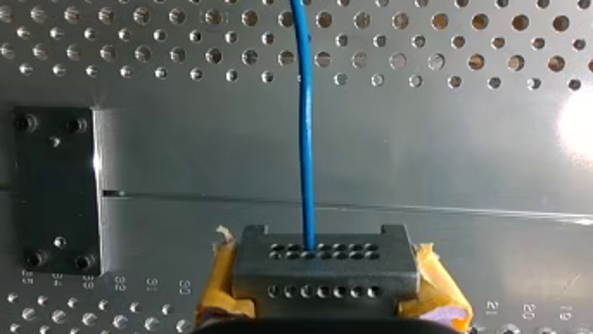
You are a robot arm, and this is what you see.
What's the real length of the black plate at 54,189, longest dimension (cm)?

About 9.8 centimetres, I think.

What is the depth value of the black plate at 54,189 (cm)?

Maybe 30.6 centimetres.

